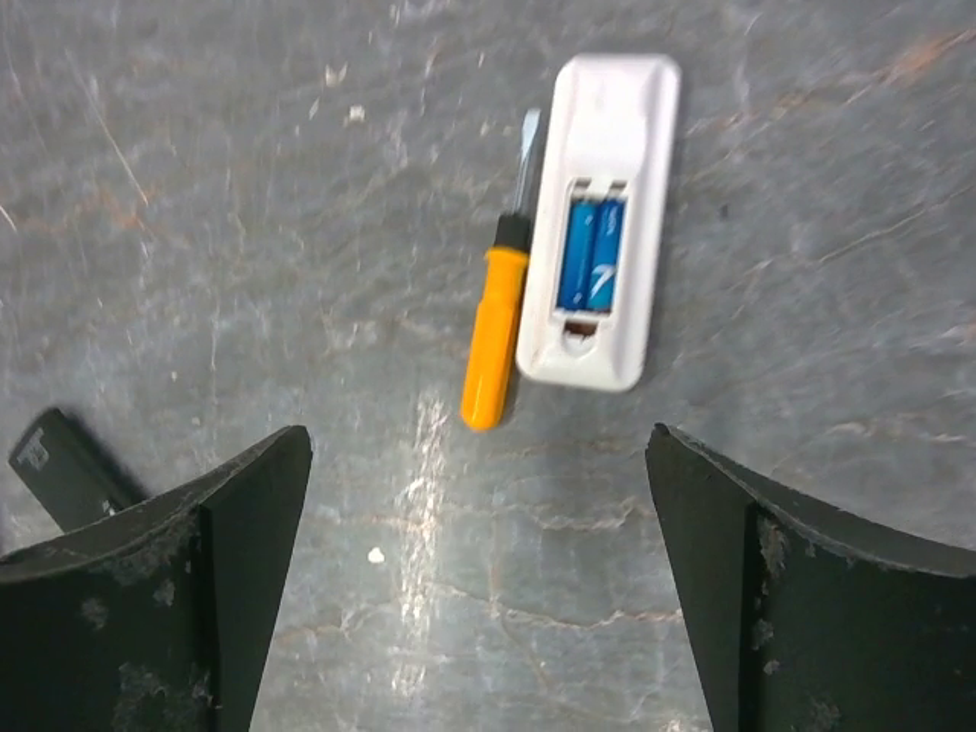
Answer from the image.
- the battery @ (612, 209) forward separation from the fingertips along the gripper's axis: 11cm
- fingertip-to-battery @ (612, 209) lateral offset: 5cm right
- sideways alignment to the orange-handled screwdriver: 1cm right
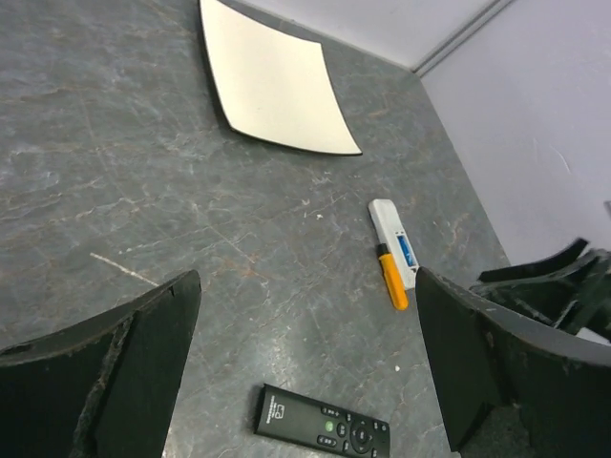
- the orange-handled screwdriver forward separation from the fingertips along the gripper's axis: 20cm
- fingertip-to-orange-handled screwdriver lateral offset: 10cm right
